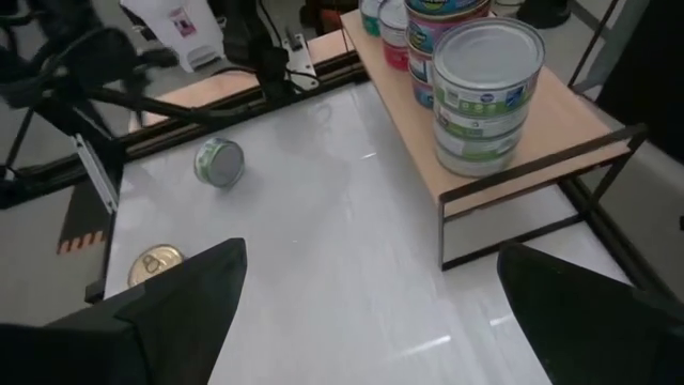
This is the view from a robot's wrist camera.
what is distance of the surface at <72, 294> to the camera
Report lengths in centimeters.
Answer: Close to 158.3cm.
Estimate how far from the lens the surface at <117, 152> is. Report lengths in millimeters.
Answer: It's 700mm away.
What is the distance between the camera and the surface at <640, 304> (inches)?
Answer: Estimated at 2.6in.
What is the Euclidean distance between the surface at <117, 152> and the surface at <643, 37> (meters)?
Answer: Around 1.636m.
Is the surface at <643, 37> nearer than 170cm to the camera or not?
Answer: yes
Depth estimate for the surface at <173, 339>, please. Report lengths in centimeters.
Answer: Approximately 6.9cm.
